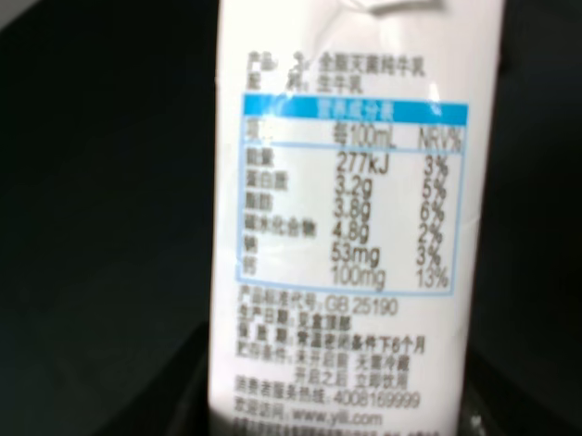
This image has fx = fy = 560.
Find the distance between the spot at pixel column 78, row 394 and the camera. Use cm. No need to be exact. Number only.
37

quick q: the spot at pixel column 156, row 132 under 40 cm from the cam? (Y/N)
Y.

Let me know the depth of the spot at pixel column 2, row 61. Use cm. No need to be exact. Number only.
35

The spot at pixel column 12, row 335 is how far from the camera in cm? No need to be exact. Number only.
38

